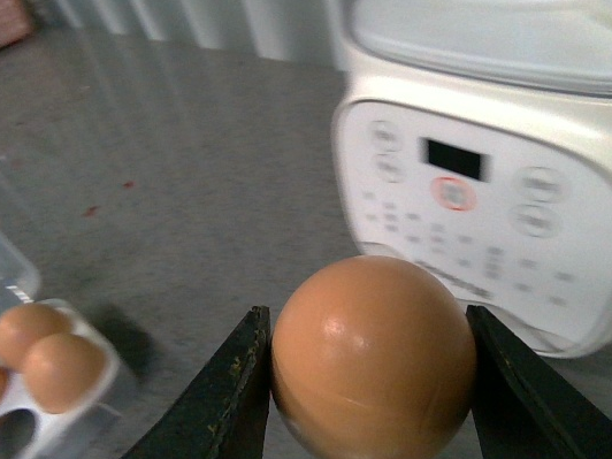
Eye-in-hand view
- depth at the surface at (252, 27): 65 centimetres
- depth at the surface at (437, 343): 8 centimetres
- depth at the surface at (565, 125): 15 centimetres
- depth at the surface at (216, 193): 44 centimetres
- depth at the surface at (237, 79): 63 centimetres
